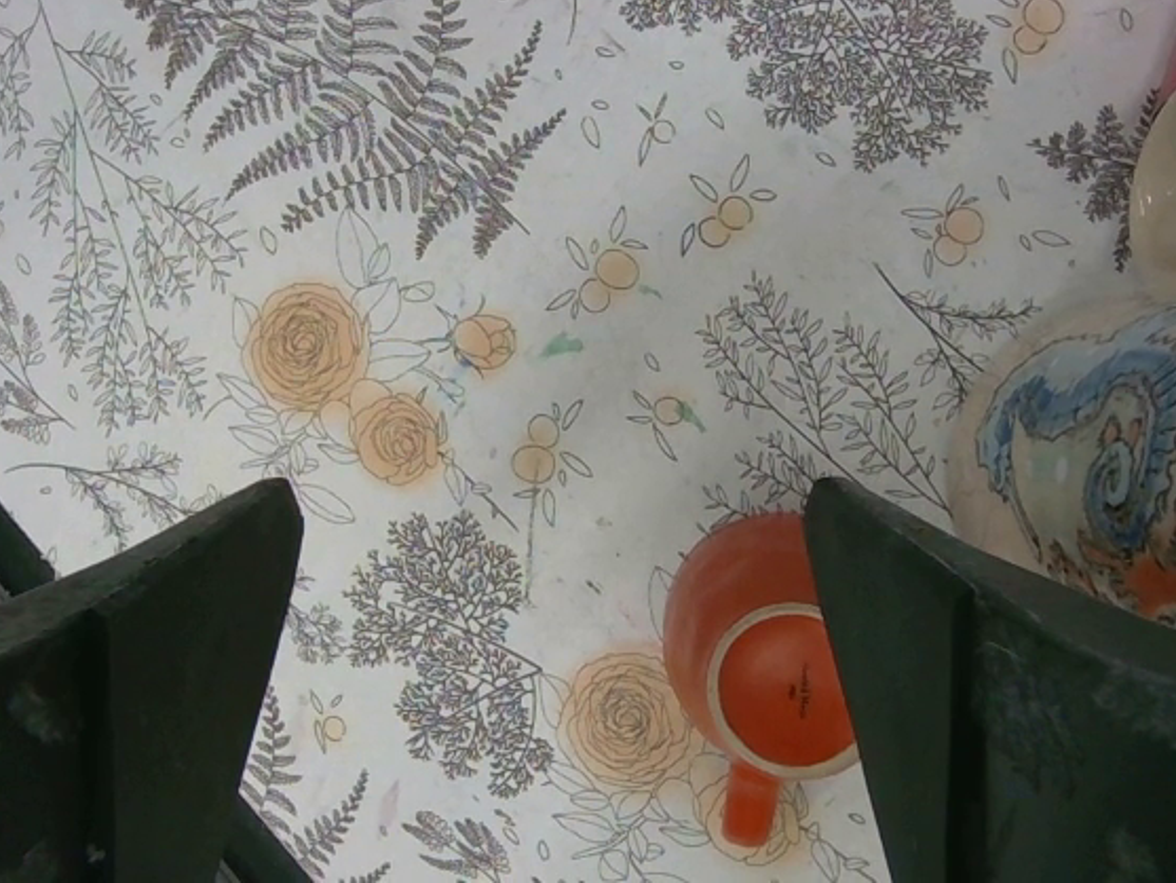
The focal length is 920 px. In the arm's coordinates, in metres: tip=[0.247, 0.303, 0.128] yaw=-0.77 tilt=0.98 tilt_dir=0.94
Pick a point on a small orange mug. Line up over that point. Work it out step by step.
Small orange mug: at (761, 672)
Where the gripper would land: (639, 485)
Offset right in the picture: about 0.033 m
Offset up in the picture: about -0.041 m
Picture right, in the arm's axes = (cos(yaw), sin(yaw)) = (cos(-0.77), sin(-0.77)) = (0.718, -0.696)
Picture up, in the arm's axes = (-sin(yaw), cos(yaw)) = (0.696, 0.718)
Move = offset right * picture right + offset up * picture up = 0.033 * (0.718, -0.696) + (-0.041) * (0.696, 0.718) = (-0.005, -0.052) m
Target = tip + move = (0.247, 0.303) + (-0.005, -0.052) = (0.242, 0.251) m
Distance to move = sqrt((-0.005)^2 + (-0.052)^2) = 0.052 m
Lined up before the move (within 0.02 m)? 0.052 >= 0.02, so no
